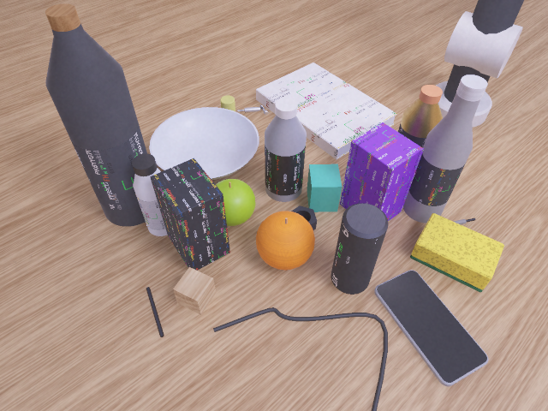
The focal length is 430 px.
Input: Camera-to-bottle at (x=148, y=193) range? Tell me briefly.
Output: Somewhere near 574 mm.
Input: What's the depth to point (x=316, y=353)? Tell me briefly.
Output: Somewhere near 530 mm.
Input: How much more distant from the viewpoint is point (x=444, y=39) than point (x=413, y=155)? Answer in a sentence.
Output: My estimate is 462 mm.
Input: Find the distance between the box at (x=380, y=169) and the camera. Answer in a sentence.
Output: I'd say 569 mm.
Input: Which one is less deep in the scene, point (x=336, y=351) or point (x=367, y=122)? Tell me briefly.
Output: Point (x=336, y=351), it seems.
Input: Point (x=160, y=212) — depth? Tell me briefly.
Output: 607 mm from the camera.
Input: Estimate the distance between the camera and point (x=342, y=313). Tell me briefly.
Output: 559 mm from the camera.
